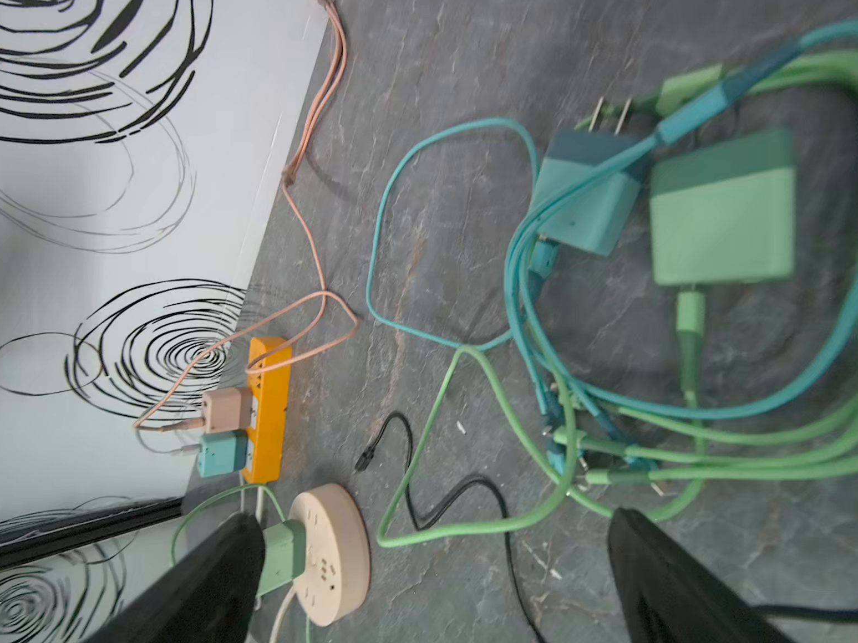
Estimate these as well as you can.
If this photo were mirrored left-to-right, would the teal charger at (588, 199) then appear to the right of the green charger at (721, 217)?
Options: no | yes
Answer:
yes
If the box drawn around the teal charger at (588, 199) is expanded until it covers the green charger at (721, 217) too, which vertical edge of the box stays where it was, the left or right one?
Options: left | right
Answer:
left
